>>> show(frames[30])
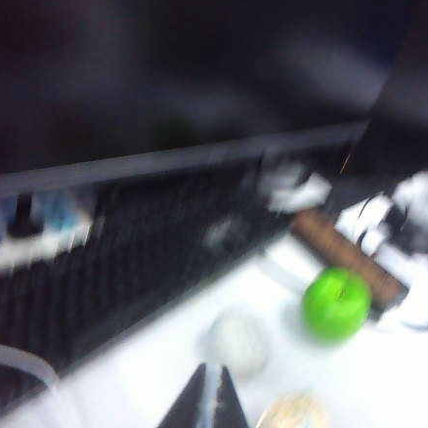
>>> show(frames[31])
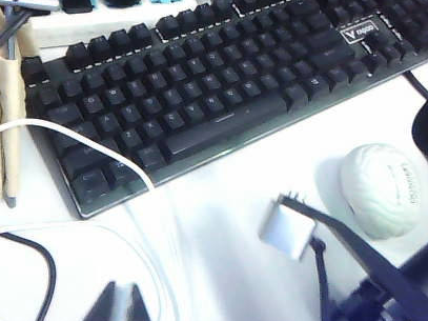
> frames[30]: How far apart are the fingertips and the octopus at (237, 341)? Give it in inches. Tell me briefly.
Distance from the fingertips to the octopus at (237, 341): 15.6 inches.
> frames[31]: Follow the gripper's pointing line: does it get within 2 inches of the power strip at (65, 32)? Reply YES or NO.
NO
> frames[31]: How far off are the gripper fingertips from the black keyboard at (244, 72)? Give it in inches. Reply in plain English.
Distance from the fingertips to the black keyboard at (244, 72): 12.9 inches.
